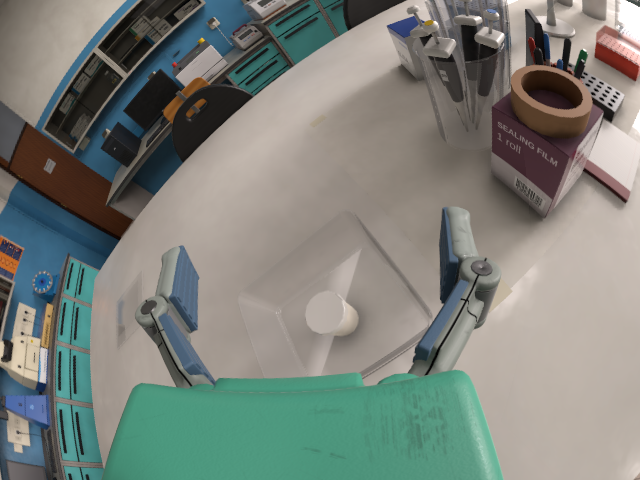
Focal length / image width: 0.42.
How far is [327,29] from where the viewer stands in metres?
1.940

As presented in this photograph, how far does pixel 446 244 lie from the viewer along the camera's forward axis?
95 mm

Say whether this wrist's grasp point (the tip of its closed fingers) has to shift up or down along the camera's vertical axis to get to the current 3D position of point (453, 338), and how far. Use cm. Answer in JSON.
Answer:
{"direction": "down", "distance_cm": 2.4}

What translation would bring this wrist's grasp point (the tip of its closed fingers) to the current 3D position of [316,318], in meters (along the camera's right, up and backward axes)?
(0.001, -0.091, -0.183)

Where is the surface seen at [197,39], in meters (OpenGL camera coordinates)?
(-1.285, 2.103, -2.043)

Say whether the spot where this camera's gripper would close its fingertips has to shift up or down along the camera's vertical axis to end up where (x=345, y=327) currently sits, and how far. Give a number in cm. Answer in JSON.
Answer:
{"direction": "down", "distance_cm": 10.4}

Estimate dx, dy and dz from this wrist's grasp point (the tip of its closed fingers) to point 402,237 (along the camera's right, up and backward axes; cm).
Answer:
(12.3, 0.6, -24.4)

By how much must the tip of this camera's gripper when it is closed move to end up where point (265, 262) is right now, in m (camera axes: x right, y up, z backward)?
(-0.094, -0.038, -0.349)

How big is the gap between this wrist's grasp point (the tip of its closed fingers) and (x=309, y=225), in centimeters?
33.8

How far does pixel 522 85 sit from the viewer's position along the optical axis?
0.208 metres

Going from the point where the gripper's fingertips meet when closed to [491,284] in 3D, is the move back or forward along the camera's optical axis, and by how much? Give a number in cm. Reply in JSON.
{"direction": "back", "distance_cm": 5.6}

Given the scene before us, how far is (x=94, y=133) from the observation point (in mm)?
2117

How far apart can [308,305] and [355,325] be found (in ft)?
0.231

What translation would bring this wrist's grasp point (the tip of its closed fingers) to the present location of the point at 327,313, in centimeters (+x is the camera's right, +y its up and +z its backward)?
(1.4, -8.4, -17.9)

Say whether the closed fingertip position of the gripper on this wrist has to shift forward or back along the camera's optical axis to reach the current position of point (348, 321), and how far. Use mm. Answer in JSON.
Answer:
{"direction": "forward", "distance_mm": 186}

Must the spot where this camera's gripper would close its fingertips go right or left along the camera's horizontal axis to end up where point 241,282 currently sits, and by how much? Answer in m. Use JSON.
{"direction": "left", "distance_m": 0.143}

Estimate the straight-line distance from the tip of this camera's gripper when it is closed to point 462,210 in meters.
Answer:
0.073

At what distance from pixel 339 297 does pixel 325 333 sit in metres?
0.045

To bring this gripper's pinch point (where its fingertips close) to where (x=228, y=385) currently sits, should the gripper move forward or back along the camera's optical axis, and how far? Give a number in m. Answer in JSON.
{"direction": "back", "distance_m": 0.078}

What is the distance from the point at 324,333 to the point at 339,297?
0.046m
